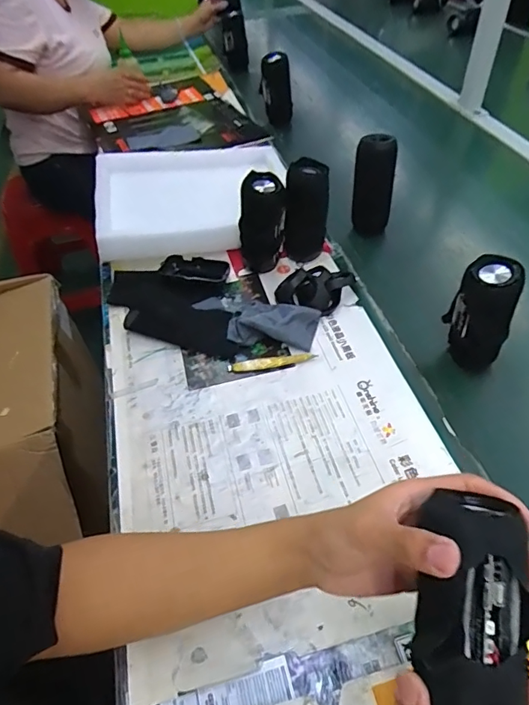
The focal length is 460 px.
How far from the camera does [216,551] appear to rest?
378 mm

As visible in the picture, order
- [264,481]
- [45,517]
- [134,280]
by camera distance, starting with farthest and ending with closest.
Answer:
[134,280]
[45,517]
[264,481]

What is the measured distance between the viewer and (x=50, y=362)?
2.351 feet

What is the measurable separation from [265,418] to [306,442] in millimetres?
60

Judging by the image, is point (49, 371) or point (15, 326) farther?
point (15, 326)

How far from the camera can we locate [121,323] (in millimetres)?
702

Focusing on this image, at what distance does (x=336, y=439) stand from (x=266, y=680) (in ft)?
0.82

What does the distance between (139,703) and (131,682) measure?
0.02 m

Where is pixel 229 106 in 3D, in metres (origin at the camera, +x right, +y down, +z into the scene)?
(-0.094, -0.666, 1.269)

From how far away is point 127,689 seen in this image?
1.290 ft

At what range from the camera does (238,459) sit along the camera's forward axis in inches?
21.00

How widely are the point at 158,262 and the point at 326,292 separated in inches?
11.39

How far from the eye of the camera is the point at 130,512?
19.65 inches

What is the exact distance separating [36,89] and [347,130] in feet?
2.73

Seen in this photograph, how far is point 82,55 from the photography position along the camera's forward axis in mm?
1308

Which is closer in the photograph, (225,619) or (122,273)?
(225,619)

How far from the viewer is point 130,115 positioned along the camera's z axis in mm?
1257

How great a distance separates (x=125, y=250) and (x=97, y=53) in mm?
922

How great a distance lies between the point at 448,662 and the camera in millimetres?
269

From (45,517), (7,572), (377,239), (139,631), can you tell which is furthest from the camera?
(377,239)

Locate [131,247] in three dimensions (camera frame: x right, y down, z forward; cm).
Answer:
(-21.7, -17.1, 76.2)

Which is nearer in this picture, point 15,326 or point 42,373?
point 42,373

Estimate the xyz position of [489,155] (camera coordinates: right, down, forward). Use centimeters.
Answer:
(59.1, -51.7, 121.8)
